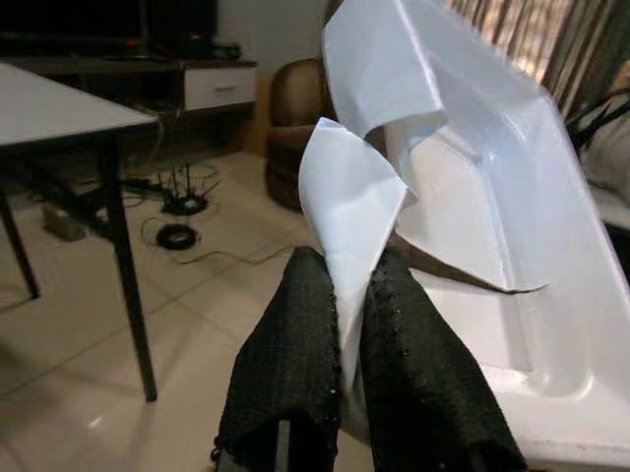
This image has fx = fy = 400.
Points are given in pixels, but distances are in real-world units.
Pixel <416, 44> lies at a distance from pixel <36, 417> of about 116.4 centimeters.
Pixel <416, 44> is at a depth of 10.3 centimeters.
The straight-line distance between pixel <464, 204> and pixel <502, 176> is 3.8 centimeters.
Measured from the camera, pixel <502, 176> is 19.4 centimeters away.
The camera is separated from pixel <501, 331> by 14.0 centimeters.
